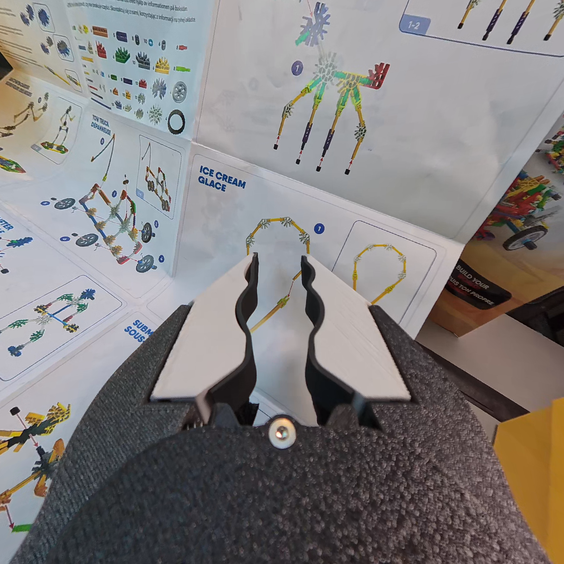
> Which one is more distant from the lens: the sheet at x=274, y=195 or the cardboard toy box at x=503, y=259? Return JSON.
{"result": "cardboard toy box"}
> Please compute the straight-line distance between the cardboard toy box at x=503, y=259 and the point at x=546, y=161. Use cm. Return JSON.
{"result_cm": 7.5}
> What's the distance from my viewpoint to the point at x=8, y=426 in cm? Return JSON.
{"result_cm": 12.6}
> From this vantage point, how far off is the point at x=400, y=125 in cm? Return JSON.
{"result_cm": 12.8}
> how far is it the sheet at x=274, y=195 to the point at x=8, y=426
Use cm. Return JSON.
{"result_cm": 19.9}
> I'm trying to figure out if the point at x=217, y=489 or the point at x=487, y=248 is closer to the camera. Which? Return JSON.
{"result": "point at x=217, y=489"}
